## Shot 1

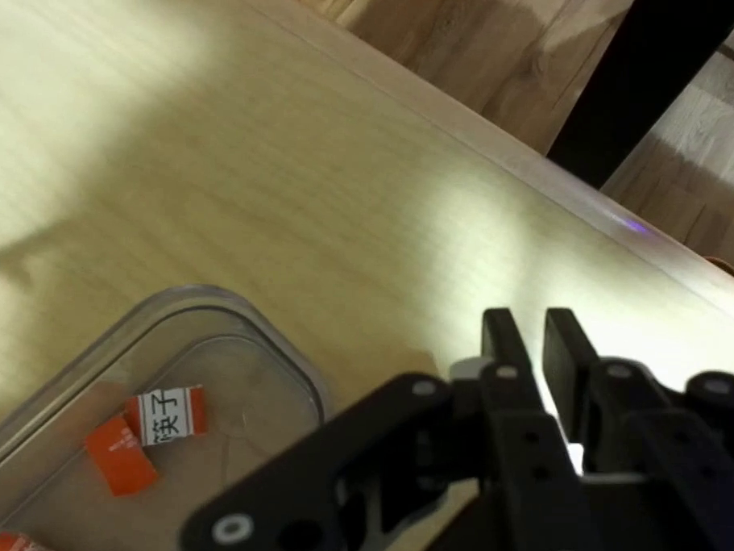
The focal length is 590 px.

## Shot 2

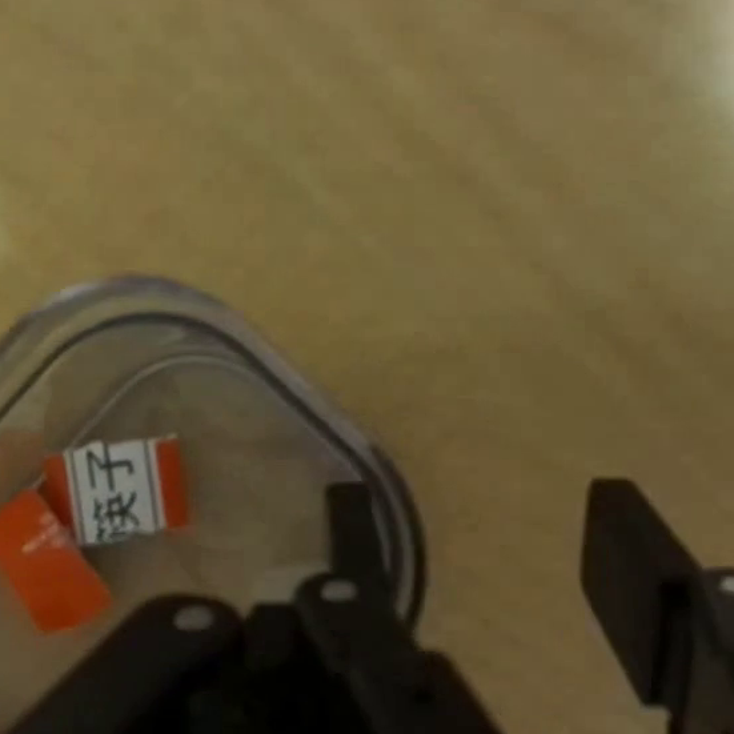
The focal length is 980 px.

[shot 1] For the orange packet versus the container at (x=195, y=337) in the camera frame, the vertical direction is down.
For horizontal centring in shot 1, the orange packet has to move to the right.
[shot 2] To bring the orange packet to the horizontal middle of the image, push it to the right.
